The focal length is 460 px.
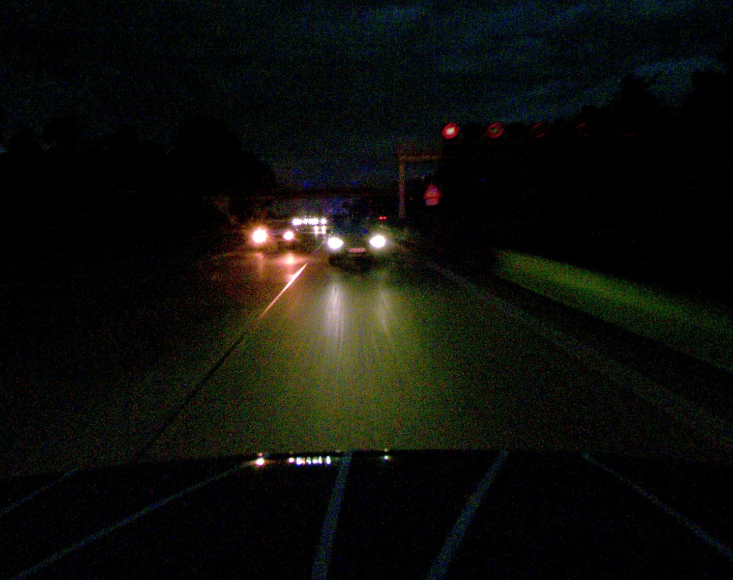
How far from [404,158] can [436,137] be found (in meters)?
3.32

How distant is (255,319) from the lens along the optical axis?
7790mm

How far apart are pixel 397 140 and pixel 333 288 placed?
31.8m

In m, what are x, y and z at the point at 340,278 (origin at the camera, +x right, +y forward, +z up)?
(-0.69, 12.11, 0.28)

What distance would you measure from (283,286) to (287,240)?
1159cm

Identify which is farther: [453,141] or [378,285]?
[453,141]

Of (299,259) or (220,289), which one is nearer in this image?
(220,289)

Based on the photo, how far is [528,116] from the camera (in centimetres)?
3843

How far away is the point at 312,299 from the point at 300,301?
25 cm

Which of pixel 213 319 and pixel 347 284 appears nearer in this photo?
pixel 213 319

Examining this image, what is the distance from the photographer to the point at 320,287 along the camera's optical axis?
35.4ft

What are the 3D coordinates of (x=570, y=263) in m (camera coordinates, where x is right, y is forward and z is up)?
(3.28, 7.59, 0.43)

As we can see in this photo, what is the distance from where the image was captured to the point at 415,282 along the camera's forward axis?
1097cm

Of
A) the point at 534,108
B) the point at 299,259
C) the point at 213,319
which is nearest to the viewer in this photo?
the point at 213,319

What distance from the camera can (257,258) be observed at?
18512 mm

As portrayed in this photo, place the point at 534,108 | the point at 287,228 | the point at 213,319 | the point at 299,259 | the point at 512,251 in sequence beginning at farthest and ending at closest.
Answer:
the point at 534,108
the point at 287,228
the point at 299,259
the point at 512,251
the point at 213,319

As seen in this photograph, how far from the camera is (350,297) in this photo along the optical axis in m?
9.44

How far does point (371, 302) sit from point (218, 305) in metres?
2.98

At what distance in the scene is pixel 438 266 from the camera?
13.9 metres

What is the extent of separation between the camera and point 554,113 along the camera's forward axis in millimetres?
37957

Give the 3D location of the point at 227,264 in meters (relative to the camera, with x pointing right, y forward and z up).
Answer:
(-5.13, 16.92, 0.94)

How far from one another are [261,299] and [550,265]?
5.62 metres

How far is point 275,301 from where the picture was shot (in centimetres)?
929
